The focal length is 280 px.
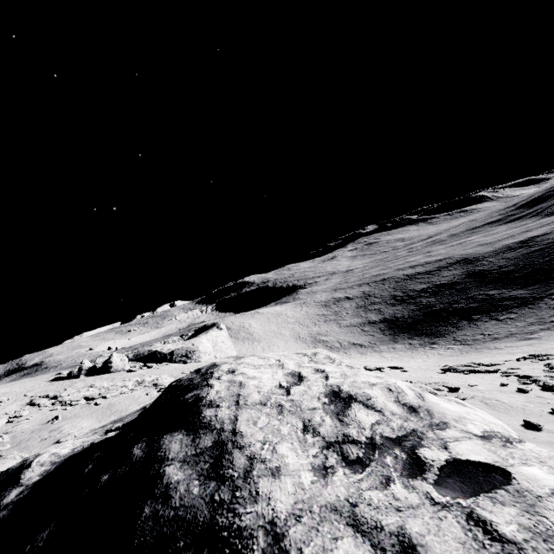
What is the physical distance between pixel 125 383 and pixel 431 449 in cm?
2714

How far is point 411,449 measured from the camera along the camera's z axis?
4.69m

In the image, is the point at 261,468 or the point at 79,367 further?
the point at 79,367

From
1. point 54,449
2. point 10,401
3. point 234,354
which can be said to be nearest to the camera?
point 54,449

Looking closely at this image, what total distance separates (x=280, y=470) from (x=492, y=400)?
1446cm

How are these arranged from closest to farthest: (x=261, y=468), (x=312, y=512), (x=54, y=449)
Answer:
(x=312, y=512) → (x=261, y=468) → (x=54, y=449)

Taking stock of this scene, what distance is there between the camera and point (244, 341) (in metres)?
72.9

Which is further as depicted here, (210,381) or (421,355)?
(421,355)

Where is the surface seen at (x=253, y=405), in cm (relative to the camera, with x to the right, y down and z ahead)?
(-49, 262, 564)

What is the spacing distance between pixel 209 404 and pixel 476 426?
5.38 meters

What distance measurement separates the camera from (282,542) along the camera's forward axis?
132 inches

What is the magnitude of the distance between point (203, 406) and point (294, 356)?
404 centimetres

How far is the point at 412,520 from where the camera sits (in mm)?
3408

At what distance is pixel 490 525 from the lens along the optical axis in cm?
315

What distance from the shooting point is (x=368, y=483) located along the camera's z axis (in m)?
4.09

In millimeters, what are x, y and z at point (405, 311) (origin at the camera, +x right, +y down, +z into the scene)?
(36284, 9651, 78188)

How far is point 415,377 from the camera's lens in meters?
21.2

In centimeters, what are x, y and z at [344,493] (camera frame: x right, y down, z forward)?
(96, 307, 393)

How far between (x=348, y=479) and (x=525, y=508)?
2109mm

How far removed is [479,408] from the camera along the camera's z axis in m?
12.6

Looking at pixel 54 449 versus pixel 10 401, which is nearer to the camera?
pixel 54 449

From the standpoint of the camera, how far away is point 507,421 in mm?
10906

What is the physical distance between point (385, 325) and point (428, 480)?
7636 cm
